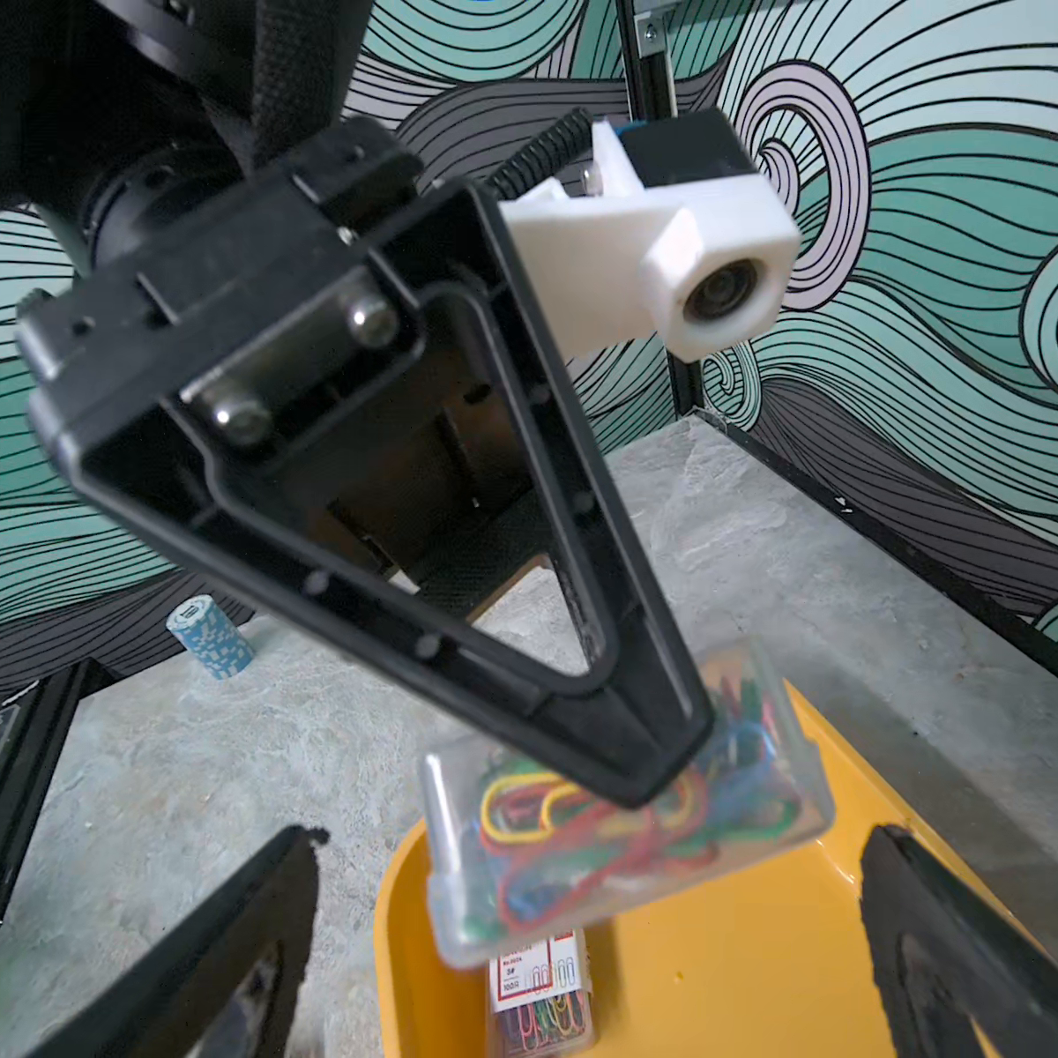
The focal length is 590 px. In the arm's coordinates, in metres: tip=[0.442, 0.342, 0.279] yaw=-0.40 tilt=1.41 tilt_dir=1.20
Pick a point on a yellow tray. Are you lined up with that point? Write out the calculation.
Yellow tray: at (733, 967)
Going straight down, the gripper lands at: (583, 862)
Error right in the image ≈ 0.028 m
Error up in the image ≈ 0.076 m (as if seen from straight overhead; perspective puts the point's pixel below the landing spot)
Image right, in the arm's axes = (cos(yaw), sin(yaw)) = (cos(-0.40), sin(-0.40)) = (0.921, -0.389)
Image up, in the arm's axes = (-sin(yaw), cos(yaw)) = (0.389, 0.921)
Move = error right · image right + error up · image up = 0.028 · (0.921, -0.389) + 0.076 · (0.389, 0.921) = (0.055, 0.059) m
Target = tip + move = (0.442, 0.342) + (0.055, 0.059) = (0.497, 0.401) m
Length of the move = √(0.055² + 0.059²) = 0.081 m
Lined up (within 0.02 m)? 0.081 ≥ 0.02, so no
